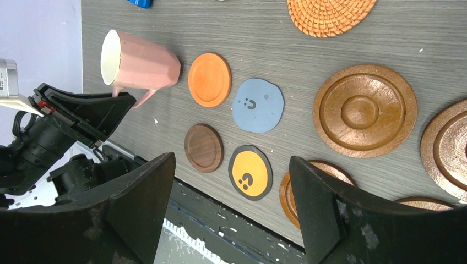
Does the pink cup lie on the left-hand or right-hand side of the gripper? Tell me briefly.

Left, I think.

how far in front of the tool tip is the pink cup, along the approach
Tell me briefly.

It's 223 mm.

